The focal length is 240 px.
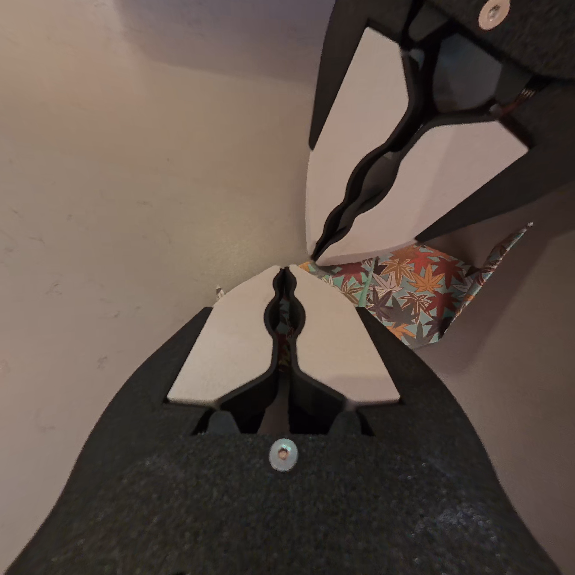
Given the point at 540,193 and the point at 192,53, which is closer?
the point at 540,193

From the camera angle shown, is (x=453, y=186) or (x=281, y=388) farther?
(x=281, y=388)

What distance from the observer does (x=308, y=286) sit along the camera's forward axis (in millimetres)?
108

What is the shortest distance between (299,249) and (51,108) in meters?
0.205

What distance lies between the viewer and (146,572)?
0.120 feet

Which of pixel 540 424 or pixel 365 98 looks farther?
pixel 540 424

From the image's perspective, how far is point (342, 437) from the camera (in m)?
0.052

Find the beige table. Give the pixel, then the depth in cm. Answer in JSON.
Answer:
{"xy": [124, 186], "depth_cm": 16.0}

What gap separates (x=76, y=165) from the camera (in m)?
0.163

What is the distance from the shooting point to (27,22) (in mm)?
185

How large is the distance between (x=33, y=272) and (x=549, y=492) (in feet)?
1.033

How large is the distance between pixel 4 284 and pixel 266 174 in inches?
7.02

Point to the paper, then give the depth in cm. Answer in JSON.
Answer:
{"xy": [404, 289], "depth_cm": 14.1}

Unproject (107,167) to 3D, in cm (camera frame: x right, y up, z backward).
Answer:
(-12.1, 8.0, -16.2)

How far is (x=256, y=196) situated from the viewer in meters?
0.155

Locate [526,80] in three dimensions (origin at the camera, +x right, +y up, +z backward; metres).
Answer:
(0.062, 0.054, -0.063)

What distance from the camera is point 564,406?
0.128 metres

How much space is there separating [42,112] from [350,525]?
0.915ft

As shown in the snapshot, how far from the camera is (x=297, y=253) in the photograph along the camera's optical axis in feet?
0.487
